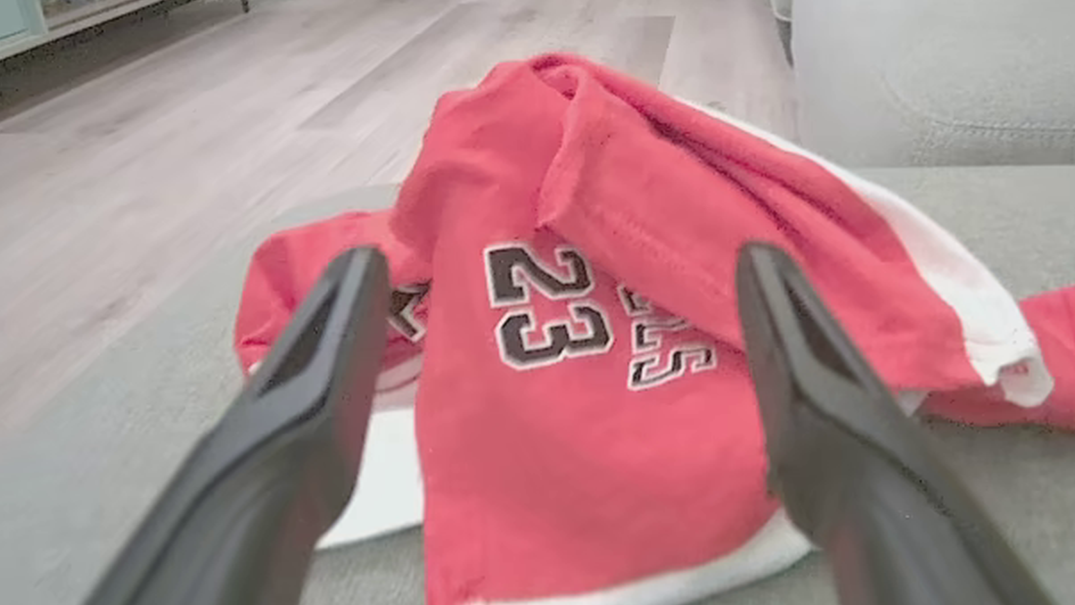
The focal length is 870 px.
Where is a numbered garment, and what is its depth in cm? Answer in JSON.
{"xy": [567, 427], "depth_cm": 22.5}
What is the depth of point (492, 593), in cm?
21.8
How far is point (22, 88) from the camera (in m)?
2.233
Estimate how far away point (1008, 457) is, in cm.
25.1
